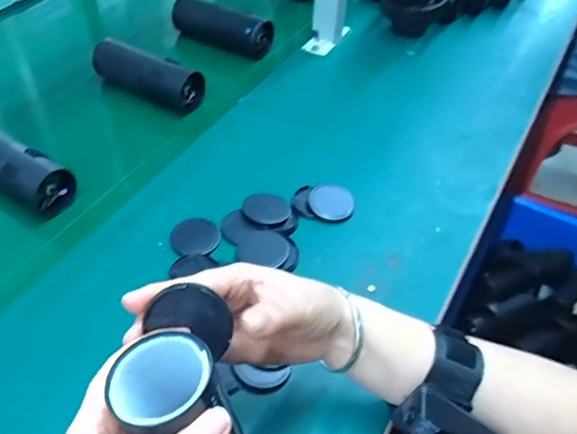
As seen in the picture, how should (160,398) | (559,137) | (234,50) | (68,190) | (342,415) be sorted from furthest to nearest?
(559,137) → (234,50) → (68,190) → (342,415) → (160,398)

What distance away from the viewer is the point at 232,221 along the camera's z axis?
0.538m

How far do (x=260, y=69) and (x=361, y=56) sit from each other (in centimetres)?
15.6

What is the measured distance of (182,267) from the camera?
1.604ft

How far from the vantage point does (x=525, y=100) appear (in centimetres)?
76.3

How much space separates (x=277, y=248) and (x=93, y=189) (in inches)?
78.22

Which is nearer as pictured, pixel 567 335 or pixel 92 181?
pixel 567 335

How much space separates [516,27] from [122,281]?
0.741 meters

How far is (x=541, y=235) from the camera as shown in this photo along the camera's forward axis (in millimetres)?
1187

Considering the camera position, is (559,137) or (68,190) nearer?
(68,190)

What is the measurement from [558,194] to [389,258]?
1.689 metres

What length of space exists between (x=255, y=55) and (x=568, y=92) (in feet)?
3.036

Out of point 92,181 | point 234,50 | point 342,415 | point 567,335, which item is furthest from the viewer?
point 92,181

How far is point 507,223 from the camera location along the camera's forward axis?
120.8cm

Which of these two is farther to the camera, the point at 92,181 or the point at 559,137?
the point at 92,181

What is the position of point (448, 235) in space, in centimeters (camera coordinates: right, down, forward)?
(16.6, 2.1, 54.7)

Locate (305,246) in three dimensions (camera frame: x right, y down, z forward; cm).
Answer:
(1.7, 3.0, 52.4)

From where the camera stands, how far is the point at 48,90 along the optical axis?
207.1 centimetres

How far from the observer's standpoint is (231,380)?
0.420m

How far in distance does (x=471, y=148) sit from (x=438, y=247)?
20.0cm

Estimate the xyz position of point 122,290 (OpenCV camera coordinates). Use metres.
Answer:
(-0.166, 0.073, 0.495)

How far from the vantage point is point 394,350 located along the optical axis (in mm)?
351

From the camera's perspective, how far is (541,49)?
0.882m
